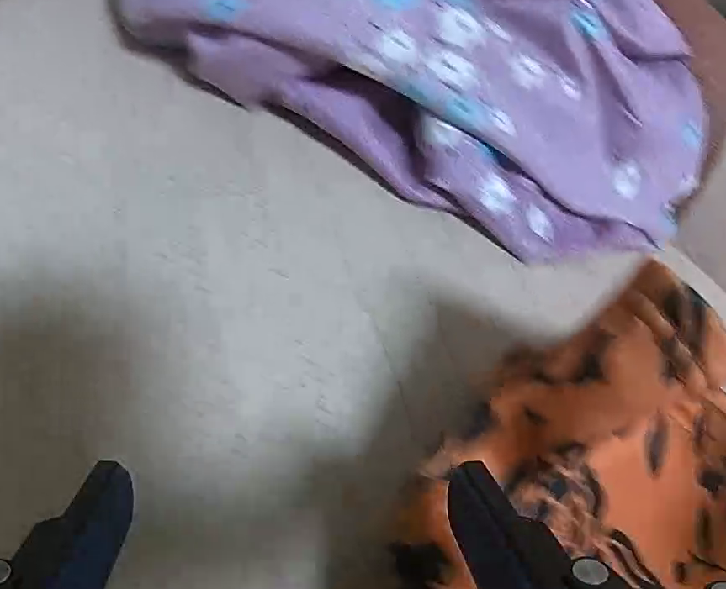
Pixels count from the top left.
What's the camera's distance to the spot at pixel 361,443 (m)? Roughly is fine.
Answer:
0.18 m
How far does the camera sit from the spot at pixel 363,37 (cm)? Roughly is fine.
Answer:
24 cm
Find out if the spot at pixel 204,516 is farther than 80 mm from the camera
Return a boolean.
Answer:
true
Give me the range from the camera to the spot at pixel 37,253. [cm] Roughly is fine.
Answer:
18 cm
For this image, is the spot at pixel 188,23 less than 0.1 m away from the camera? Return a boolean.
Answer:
false
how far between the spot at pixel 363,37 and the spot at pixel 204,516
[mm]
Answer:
229 mm
